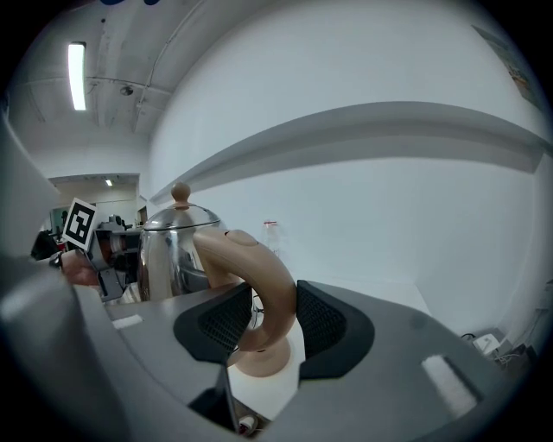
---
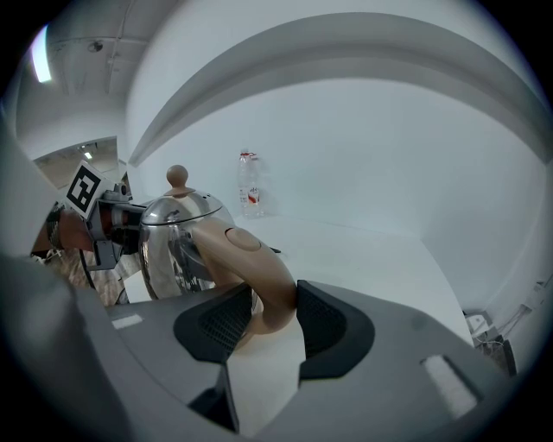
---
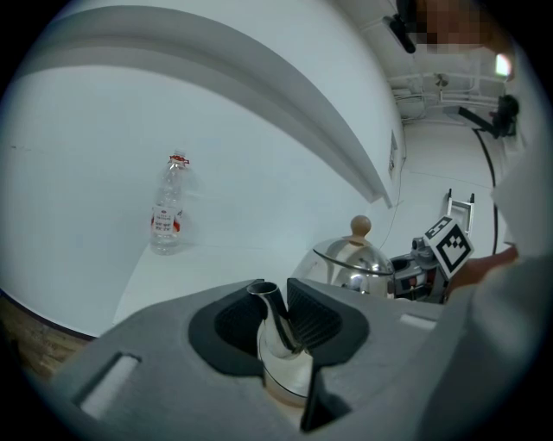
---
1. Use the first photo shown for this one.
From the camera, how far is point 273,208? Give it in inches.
29.0 inches
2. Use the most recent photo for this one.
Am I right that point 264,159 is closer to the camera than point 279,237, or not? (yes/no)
yes
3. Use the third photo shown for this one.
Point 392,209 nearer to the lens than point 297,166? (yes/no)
no
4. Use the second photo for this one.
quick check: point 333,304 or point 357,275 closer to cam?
point 333,304
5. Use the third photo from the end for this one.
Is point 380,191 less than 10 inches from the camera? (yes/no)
no
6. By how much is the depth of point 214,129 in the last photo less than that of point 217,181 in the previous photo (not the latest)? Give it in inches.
13.6 inches
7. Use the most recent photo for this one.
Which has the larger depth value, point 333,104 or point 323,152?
point 323,152
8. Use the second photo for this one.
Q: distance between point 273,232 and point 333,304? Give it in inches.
16.7 inches
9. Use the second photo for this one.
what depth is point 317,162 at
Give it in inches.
17.4 inches
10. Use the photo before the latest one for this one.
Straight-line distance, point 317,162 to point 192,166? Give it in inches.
32.5 inches
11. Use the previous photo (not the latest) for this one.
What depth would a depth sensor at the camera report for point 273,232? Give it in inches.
18.9 inches
